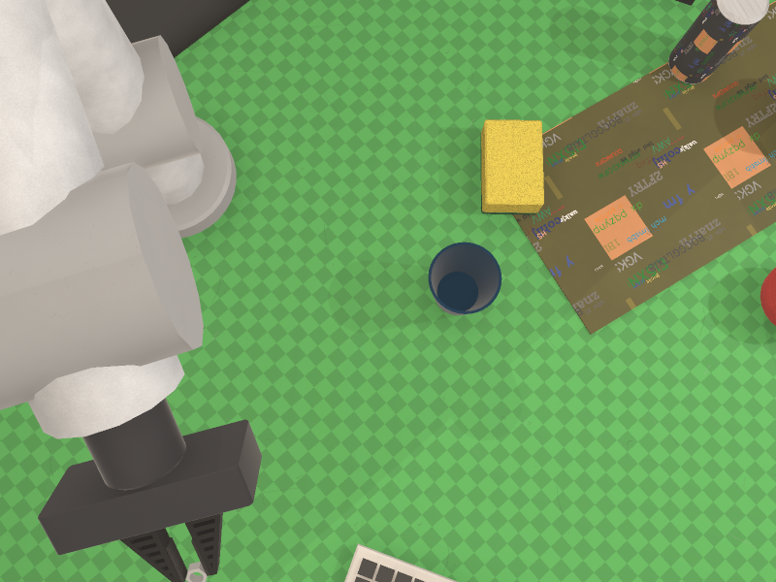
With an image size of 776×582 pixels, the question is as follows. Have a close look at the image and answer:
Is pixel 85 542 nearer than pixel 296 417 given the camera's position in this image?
Yes

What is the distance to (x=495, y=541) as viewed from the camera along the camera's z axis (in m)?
0.750

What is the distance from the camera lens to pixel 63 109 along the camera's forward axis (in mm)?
364

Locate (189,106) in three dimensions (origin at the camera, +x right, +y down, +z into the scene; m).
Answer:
(-0.191, -0.178, 0.687)

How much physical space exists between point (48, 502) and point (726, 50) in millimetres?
767

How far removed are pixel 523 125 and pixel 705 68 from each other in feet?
0.719

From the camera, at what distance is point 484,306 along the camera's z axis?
71.9 cm

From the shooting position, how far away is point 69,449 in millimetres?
767

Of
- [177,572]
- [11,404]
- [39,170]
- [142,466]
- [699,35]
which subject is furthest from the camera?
[699,35]

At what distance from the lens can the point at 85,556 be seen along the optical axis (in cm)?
74.6

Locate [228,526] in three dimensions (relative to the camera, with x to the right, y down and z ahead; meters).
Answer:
(-0.168, 0.248, 0.752)

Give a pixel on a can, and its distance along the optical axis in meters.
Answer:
(714, 37), 0.753 meters

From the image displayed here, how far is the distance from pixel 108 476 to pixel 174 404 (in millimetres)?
372

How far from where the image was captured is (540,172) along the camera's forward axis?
78.5cm

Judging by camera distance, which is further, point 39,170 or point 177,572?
point 177,572

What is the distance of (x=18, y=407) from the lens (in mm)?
775

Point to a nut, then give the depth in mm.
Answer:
(196,568), 461 mm

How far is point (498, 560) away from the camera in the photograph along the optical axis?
746mm

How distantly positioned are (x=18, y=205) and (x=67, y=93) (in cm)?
6.7
